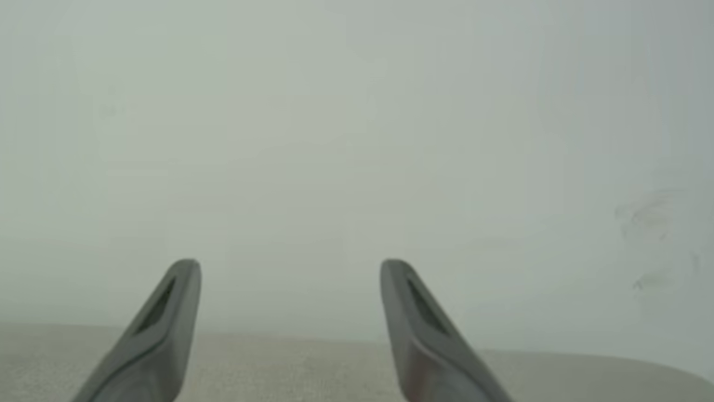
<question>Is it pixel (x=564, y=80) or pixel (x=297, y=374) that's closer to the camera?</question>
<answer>pixel (x=297, y=374)</answer>
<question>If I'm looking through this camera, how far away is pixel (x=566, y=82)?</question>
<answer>619 millimetres</answer>
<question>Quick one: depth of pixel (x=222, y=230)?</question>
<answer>668 millimetres</answer>
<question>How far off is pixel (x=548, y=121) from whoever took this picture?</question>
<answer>628 millimetres</answer>
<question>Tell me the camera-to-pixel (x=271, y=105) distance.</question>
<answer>632 millimetres</answer>
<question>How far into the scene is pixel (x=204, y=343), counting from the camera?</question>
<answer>465 millimetres</answer>
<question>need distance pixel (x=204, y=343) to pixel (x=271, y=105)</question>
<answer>335 millimetres</answer>
